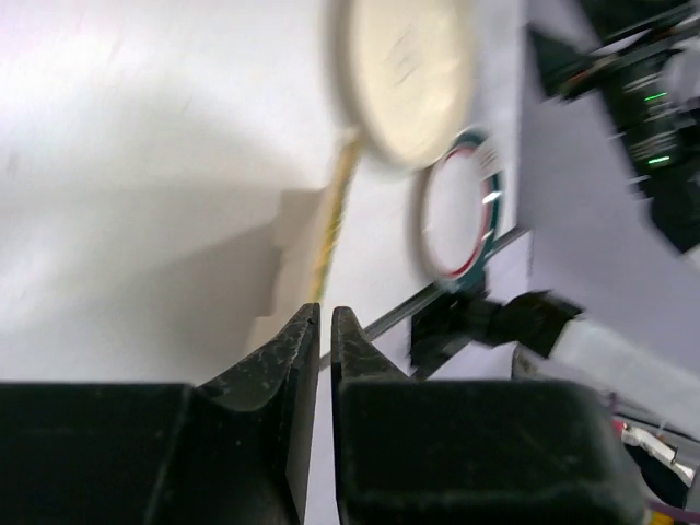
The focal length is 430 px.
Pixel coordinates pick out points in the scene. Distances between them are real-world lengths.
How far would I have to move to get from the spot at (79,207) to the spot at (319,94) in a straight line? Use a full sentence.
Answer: From the spot at (79,207) to the spot at (319,94) it is 0.197 meters.
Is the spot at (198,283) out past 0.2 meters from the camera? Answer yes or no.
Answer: Yes.
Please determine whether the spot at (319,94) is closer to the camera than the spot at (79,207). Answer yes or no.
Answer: No.
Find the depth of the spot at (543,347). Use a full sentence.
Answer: The range from the camera to the spot at (543,347) is 0.469 meters.
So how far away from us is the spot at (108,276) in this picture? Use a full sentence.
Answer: Measured from the camera, the spot at (108,276) is 0.242 meters away.
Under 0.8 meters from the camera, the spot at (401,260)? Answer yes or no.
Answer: Yes.
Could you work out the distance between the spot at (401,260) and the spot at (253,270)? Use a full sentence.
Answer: The spot at (401,260) and the spot at (253,270) are 0.203 meters apart.
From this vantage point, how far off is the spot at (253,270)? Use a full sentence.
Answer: The estimated depth of the spot at (253,270) from the camera is 0.319 meters.
